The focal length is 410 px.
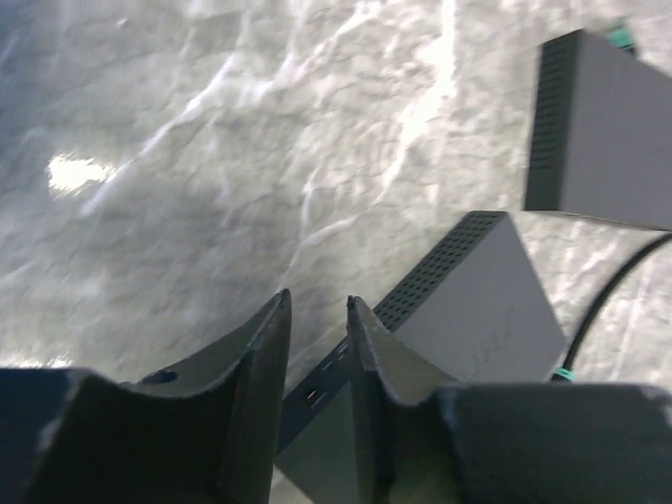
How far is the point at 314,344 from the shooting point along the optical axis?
0.618 feet

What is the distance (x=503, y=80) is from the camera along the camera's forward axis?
229mm

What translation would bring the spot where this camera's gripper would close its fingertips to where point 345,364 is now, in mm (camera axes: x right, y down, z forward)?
(11, 30, 29)

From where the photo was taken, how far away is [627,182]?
25.4 centimetres

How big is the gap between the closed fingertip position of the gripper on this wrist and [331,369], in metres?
0.05

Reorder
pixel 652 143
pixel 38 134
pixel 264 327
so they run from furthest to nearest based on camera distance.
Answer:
pixel 652 143, pixel 38 134, pixel 264 327

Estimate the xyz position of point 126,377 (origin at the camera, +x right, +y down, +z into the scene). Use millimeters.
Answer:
(-77, 46, 152)

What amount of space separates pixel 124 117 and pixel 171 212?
0.120 feet

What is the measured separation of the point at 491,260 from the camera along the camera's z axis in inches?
7.81

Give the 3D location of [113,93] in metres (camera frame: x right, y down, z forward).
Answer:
(-0.077, -0.056, 0.141)

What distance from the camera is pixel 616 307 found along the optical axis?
0.31 meters

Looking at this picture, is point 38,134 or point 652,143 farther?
point 652,143

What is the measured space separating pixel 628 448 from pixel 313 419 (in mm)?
144

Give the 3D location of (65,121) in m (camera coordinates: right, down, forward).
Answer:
(-0.089, -0.044, 0.135)

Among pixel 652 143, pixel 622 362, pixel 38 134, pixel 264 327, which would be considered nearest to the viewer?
pixel 264 327

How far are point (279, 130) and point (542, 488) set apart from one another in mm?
162

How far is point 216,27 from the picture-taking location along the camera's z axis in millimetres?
155

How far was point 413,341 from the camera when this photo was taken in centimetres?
18.3

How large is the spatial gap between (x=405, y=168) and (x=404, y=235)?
0.03m

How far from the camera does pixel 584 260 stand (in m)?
0.28

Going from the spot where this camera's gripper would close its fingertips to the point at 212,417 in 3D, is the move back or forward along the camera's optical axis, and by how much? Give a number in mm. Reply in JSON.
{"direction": "back", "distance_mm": 92}

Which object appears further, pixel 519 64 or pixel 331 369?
pixel 519 64

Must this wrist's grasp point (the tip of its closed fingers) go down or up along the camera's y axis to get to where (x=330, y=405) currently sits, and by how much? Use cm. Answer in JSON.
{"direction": "down", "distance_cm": 4.2}

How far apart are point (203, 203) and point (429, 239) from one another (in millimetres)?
116

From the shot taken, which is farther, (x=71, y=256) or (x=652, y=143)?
(x=652, y=143)

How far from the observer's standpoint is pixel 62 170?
0.447 feet

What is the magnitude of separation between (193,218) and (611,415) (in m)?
0.15
